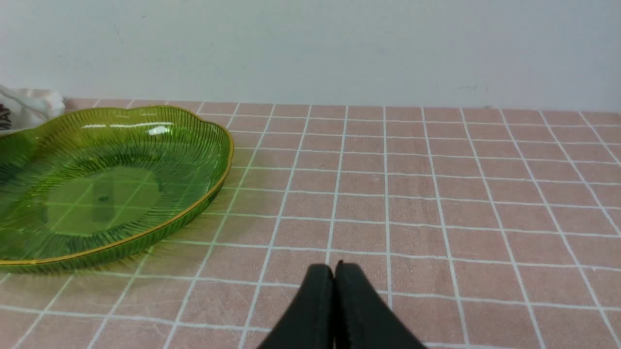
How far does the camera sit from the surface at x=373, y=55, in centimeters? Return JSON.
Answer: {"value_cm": 53.2}
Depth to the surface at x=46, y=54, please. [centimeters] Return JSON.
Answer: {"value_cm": 57.1}
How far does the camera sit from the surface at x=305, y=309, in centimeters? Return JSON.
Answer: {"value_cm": 8.9}
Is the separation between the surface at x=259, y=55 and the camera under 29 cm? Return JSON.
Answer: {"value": false}
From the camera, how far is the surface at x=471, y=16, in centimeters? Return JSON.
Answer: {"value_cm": 49.3}
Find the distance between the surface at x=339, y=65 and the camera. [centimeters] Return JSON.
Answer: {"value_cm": 54.4}
